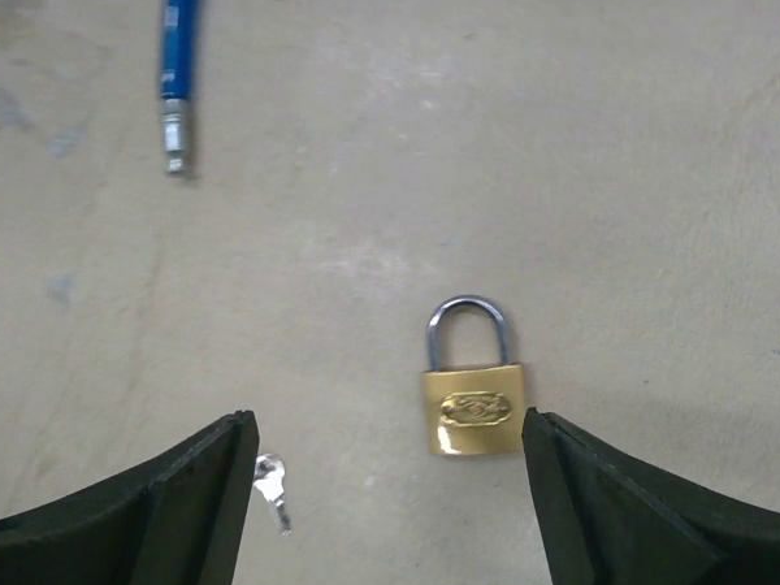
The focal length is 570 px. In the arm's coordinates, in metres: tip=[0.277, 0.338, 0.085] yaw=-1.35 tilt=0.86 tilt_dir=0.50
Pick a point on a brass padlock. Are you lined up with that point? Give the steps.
Brass padlock: pixel (475, 398)
Where the gripper would land if lowered vertically: (444, 387)
Error right in the image ≈ 0.011 m
Error up in the image ≈ -0.004 m
Image right, in the arm's axes = (cos(yaw), sin(yaw)) = (cos(-1.35), sin(-1.35)) = (0.219, -0.976)
Image up, in the arm's axes = (-sin(yaw), cos(yaw)) = (0.976, 0.219)
Move = error right · image right + error up · image up = 0.011 · (0.219, -0.976) + (-0.004) · (0.976, 0.219) = (-0.001, -0.012) m
Target = tip + move = (0.277, 0.338) + (-0.001, -0.012) = (0.276, 0.326) m
Length of the move = √((-0.001)² + (-0.012)²) = 0.012 m
Lined up (within 0.02 m)? 0.012 < 0.02, so yes
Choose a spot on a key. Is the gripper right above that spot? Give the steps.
Key: pixel (276, 499)
Where the gripper would land if lowered vertically: (444, 387)
Error right in the image ≈ -0.074 m
Error up in the image ≈ -0.052 m
Image right, in the arm's axes = (cos(yaw), sin(yaw)) = (cos(-1.35), sin(-1.35)) = (0.219, -0.976)
Image up, in the arm's axes = (-sin(yaw), cos(yaw)) = (0.976, 0.219)
Move = error right · image right + error up · image up = -0.074 · (0.219, -0.976) + (-0.052) · (0.976, 0.219) = (-0.067, 0.061) m
Target = tip + move = (0.277, 0.338) + (-0.067, 0.061) = (0.210, 0.399) m
Length of the move = √((-0.067)² + 0.061²) = 0.091 m
Lined up (within 0.02 m)? 0.091 ≥ 0.02, so no
